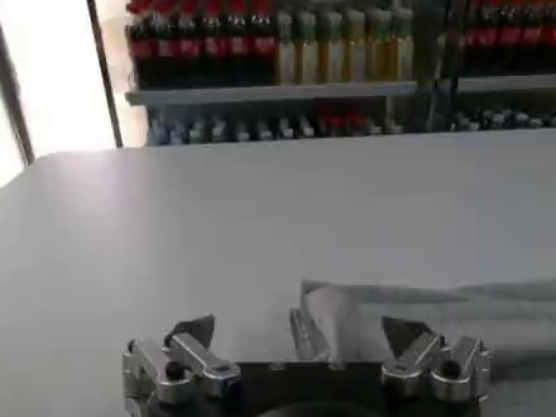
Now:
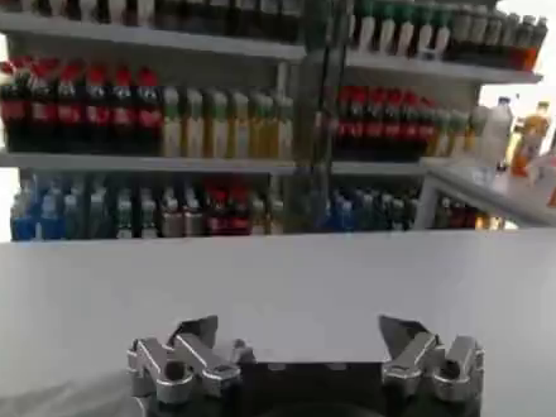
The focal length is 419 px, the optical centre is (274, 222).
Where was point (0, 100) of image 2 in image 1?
[130, 40]
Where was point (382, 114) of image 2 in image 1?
[520, 16]
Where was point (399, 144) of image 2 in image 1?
[542, 50]
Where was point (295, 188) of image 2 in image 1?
[413, 112]
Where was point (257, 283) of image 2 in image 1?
[401, 173]
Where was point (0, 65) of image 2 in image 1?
[127, 6]
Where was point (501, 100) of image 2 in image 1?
out of view
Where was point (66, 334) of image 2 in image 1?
[228, 209]
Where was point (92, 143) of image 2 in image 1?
[212, 76]
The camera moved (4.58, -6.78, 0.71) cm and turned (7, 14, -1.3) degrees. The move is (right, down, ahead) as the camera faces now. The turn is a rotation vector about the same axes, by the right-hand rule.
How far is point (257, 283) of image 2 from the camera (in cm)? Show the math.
Same point in image 1: (401, 173)
Lens distortion: small
With the camera's turn undone = (401, 173) rotated by (-7, -14, 1.3) degrees = (295, 227)
Shift in y = 227 − 283 = -56 px
Pixels from centre = 227 − 222 = 5 px
Depth = (focal length × move down − pixels from centre × move ahead) ÷ shift = (419 × (-6.78) − 5 × 0.71) ÷ (-56) = (-2840.82 − 3.55) ÷ (-56) = -2844.37 ÷ (-56) = 50.8 cm
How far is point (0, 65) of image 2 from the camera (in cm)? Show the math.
Same point in image 1: (127, 6)
Lens distortion: small
With the camera's turn undone = (127, 6) rotated by (-7, -14, 1.3) degrees = (17, 41)
Shift in y = 41 − 65 = -24 px
Pixels from centre = 41 − 222 = -181 px
Depth = (focal length × move down − pixels from centre × move ahead) ÷ shift = (419 × (-6.78) − (-181) × 0.71) ÷ (-24) = (-2840.82 − (-128.51)) ÷ (-24) = -2712.31 ÷ (-24) = 113.0 cm
